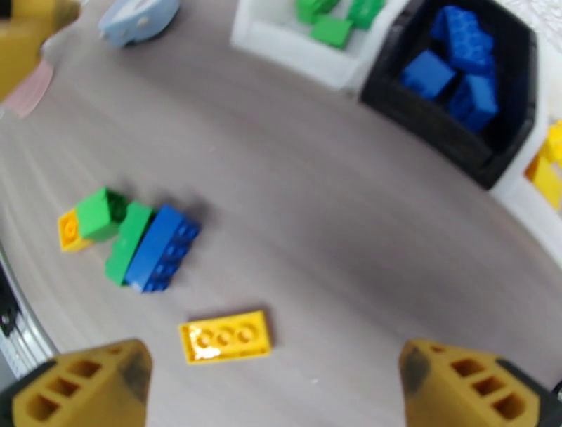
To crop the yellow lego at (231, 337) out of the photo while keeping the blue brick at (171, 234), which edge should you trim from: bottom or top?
bottom

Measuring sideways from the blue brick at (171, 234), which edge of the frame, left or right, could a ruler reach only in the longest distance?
right

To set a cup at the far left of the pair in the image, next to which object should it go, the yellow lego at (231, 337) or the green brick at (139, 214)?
the green brick

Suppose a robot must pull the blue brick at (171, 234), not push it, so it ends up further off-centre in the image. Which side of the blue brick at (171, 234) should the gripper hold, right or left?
left

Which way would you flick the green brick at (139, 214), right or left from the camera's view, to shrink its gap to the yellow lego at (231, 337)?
right

